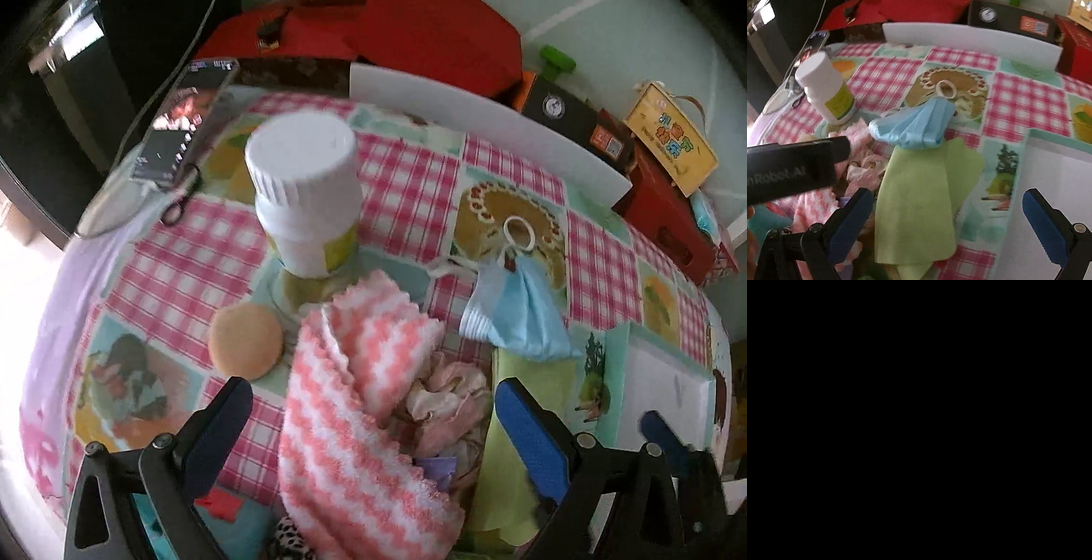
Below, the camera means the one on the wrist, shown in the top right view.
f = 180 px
Does the camera see the checked tablecloth at 1025,102 at a greater distance than the blue face mask at 913,126? (Y/N)
Y

Say the depth of the green cloth at 913,208.
0.147 m

Using depth, how far is the blue face mask at 913,126 from the checked tablecloth at 1025,102?
0.167 m

Which is farther away in this picture, the surface at 980,154 or the surface at 802,160?
the surface at 980,154

